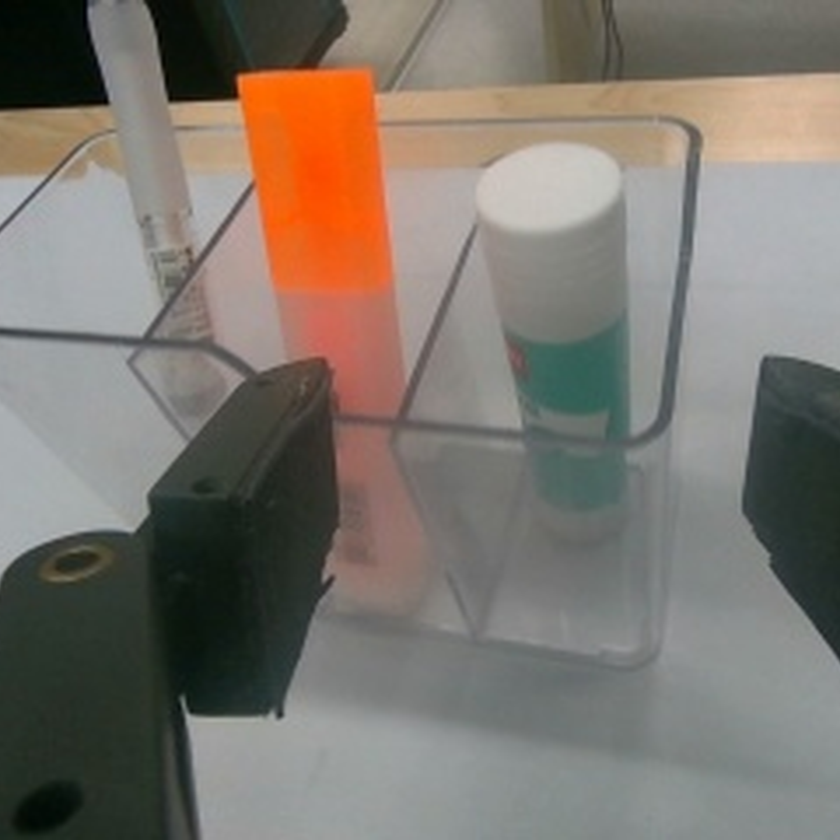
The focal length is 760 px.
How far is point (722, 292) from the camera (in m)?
0.246
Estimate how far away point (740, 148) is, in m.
0.326
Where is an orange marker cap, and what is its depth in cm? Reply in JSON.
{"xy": [306, 106], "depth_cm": 13.2}
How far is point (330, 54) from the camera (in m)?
1.934
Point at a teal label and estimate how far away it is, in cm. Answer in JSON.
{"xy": [568, 376], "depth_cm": 14.7}
